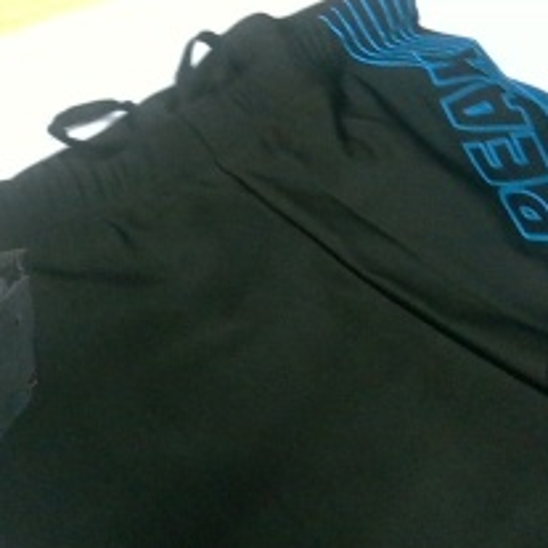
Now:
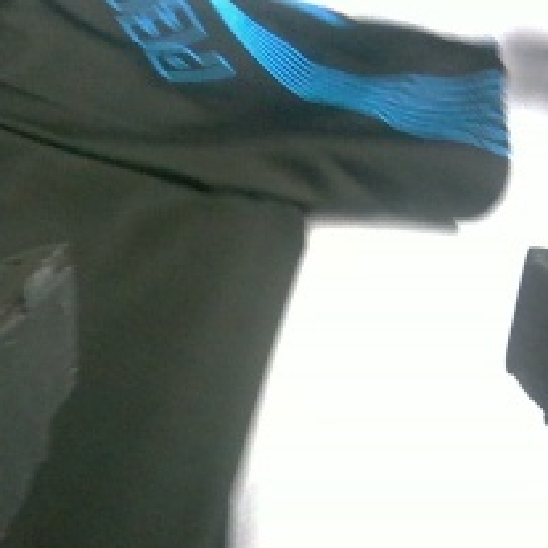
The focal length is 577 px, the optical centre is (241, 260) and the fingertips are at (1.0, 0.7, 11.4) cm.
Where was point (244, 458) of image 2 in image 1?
out of view
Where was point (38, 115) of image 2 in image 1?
[394, 265]
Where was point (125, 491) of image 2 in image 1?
out of view
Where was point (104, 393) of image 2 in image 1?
out of view
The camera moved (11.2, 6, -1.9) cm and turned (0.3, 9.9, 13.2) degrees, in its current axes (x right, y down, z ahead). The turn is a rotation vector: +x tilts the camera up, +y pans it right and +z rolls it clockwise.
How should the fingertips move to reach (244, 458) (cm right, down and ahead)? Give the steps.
Match in image 1: out of view, so can't triangulate
Estimated depth ≈ 17.8 cm
Right of the camera = (x - centre x) × depth / focal length = (244 - 241) × 17.8 / 577 = 0.1 cm
Down from the camera = (y - centre y) × depth / focal length = (458 - 260) × 17.8 / 577 = 6.1 cm
From the fingertips = (right, down, depth) - fingertips = (0.1, 6.1, 17.8) - (1.0, 0.7, 11.4) = (-0.9, 5.4, 6.4) cm
Would the fingertips close on that exact spot? no
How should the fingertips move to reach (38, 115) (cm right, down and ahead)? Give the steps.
Match in image 1: (394, 265)
Lens distortion: small
Corrected for the turn = (394, 265) rotated by (-0.3, -9.9, -13.2) degrees = (289, 245)
Parallax in x = 289 - 38 = 251 px
Pixels from centre = 289 - 241 = 48 px
Depth = (focal length × move right - pixels from centre × move ahead) / parallax = (577 × 11.2 - 48 × (-1.9)) / 251 = (6462.4 - (-91.2)) / 251 = 6553.6 / 251 = 26.1 cm
Right of the camera = (x - centre x) × depth / focal length = (38 - 241) × 26.1 / 577 = -9.2 cm
Down from the camera = (y - centre y) × depth / focal length = (115 - 260) × 26.1 / 577 = -6.6 cm
From the fingertips = (right, down, depth) - fingertips = (-9.2, -6.6, 26.1) - (1.0, 0.7, 11.4) = (-10.2, -7.3, 14.7) cm
Would the fingertips close on that exact spot? no
